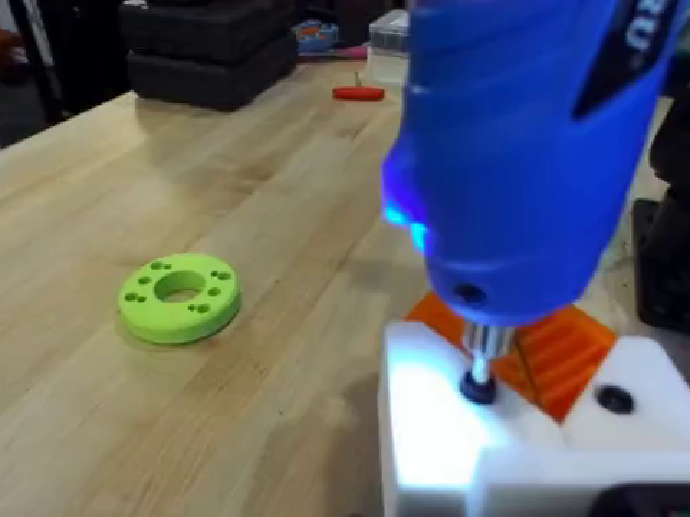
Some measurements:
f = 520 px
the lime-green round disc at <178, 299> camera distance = 42 centimetres.
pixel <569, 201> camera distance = 11 centimetres.
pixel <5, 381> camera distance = 36 centimetres.
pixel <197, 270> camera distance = 42 centimetres.
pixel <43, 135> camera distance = 66 centimetres.
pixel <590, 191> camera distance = 11 centimetres.
